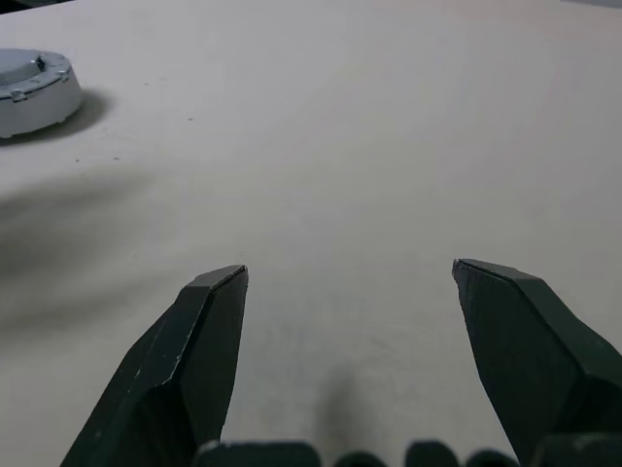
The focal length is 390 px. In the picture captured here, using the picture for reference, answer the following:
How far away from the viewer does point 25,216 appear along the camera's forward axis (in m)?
0.20

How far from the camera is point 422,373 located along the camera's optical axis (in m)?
0.14

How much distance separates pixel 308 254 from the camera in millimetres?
183

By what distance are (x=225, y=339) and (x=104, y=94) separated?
1.005ft

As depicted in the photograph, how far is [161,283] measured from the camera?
6.63 inches

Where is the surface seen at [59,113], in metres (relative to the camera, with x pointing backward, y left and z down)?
(-0.264, 0.172, -0.084)

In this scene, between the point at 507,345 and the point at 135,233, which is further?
the point at 135,233

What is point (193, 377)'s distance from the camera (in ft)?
0.21

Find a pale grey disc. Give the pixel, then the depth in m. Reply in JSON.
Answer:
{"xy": [30, 89], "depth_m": 0.245}

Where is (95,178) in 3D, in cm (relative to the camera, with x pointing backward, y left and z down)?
(-22.7, 12.6, -3.3)

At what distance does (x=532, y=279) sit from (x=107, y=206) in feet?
0.67

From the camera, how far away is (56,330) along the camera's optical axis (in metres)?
0.15

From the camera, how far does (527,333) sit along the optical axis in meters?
0.07

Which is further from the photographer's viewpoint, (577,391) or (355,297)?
(355,297)

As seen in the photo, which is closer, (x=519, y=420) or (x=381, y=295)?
(x=519, y=420)

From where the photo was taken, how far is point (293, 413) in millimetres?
130

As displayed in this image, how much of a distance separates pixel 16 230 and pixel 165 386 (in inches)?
7.23

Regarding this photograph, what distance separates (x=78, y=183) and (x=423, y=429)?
21.9cm
